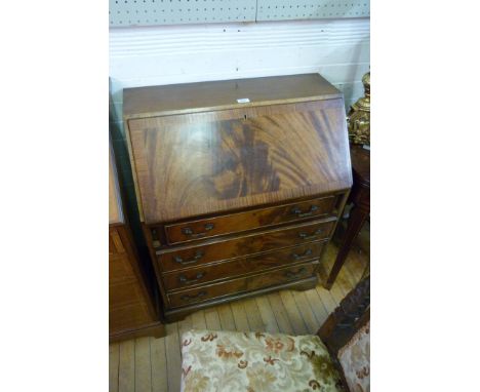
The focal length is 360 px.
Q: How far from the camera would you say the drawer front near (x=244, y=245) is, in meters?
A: 1.535 m
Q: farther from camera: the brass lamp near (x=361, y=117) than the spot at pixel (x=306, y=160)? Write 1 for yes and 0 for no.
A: 1
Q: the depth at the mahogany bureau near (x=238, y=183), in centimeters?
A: 132.9 cm
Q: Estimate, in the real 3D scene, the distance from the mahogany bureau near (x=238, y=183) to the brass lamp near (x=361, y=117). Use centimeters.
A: 67.3 cm
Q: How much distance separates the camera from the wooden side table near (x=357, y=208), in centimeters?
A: 164.6 cm
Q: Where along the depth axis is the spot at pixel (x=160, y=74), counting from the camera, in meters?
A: 1.485 m
